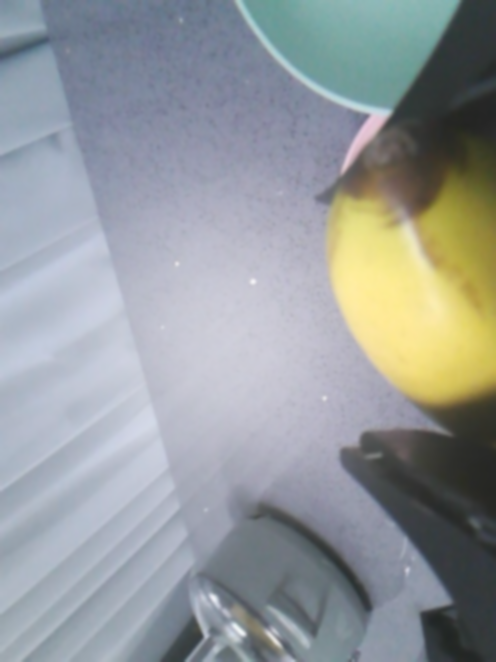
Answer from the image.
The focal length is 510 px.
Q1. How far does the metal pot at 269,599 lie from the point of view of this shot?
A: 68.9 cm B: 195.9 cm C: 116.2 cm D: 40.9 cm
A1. A

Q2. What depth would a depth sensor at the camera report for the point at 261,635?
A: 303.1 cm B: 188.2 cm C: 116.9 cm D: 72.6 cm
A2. D

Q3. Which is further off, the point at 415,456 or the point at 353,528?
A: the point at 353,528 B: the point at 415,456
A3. A

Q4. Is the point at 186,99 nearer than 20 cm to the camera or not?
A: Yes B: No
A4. B

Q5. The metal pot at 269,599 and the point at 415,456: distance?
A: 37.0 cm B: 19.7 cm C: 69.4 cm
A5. C

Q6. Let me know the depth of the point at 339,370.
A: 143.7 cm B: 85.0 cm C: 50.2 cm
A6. C

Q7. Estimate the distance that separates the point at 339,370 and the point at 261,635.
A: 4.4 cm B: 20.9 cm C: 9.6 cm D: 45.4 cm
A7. D

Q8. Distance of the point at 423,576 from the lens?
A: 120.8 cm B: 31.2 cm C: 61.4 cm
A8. C

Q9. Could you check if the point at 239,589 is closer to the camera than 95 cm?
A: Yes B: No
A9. A

